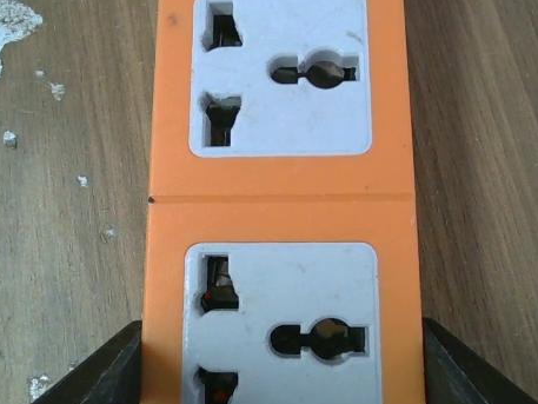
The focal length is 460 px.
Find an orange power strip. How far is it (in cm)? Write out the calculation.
Location: (278, 186)
Edges: (150, 186), (414, 186)
Apparent span = 414 - 150 = 264 px
True span ≈ 4.8 cm
Depth = focal length × true span / apparent span = 460 × 4.8 / 264 = 8.4 cm
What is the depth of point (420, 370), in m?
0.077
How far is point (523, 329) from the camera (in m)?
0.106
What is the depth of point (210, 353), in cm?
7.9
